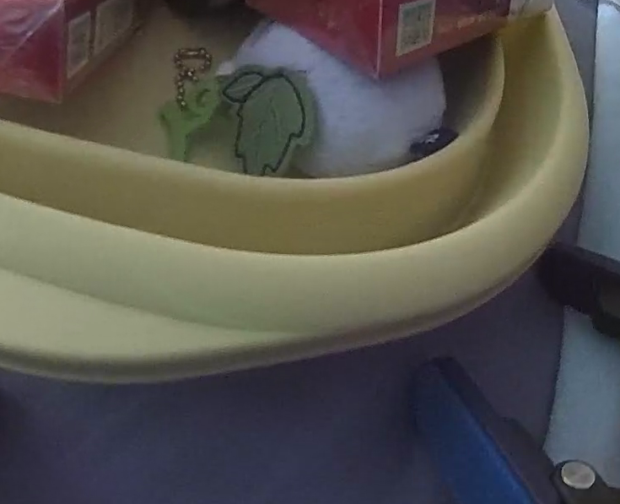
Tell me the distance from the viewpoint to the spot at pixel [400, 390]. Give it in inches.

4.8 in

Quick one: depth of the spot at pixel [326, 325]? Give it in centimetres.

7.3 cm

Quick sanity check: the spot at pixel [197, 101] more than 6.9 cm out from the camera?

Yes

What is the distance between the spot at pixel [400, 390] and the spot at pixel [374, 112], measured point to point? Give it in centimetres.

6.5 cm

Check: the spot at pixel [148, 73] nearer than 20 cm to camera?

Yes

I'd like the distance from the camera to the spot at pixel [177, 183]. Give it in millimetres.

83 mm

